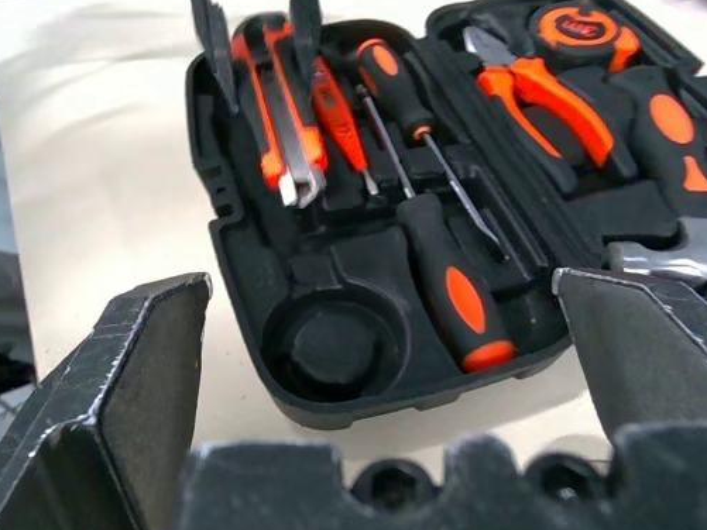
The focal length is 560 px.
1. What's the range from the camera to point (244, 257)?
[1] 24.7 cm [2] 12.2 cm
1
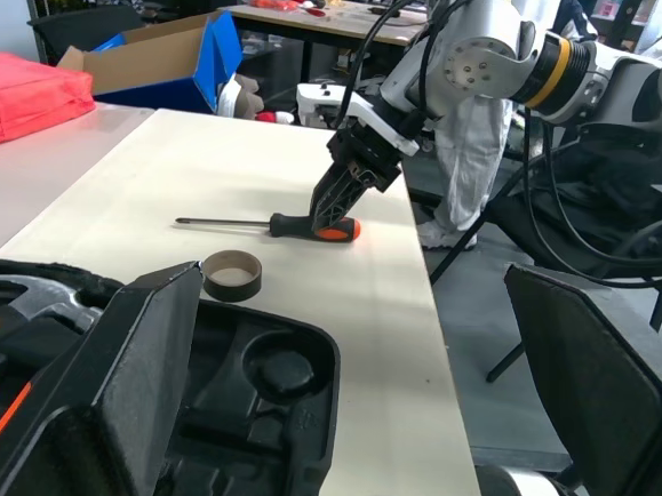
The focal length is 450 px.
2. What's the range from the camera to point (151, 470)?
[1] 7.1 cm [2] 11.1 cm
1
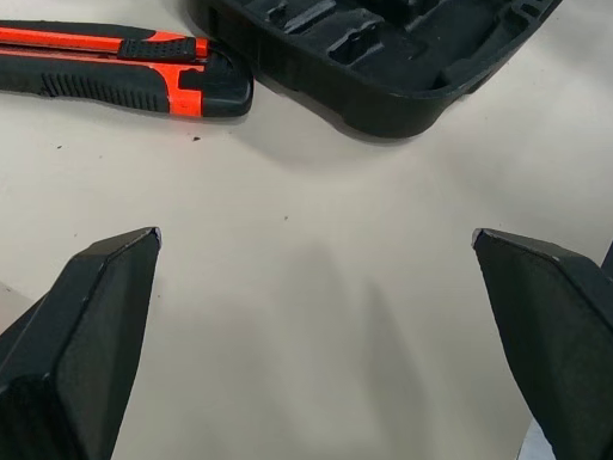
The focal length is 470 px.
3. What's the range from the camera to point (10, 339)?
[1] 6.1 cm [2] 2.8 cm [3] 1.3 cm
1
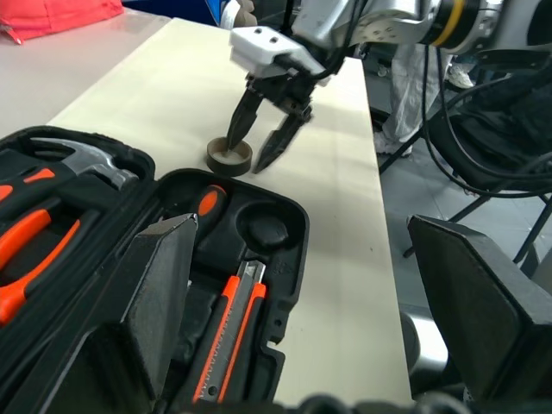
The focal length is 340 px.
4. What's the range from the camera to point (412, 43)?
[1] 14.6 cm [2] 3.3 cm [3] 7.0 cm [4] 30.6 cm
4
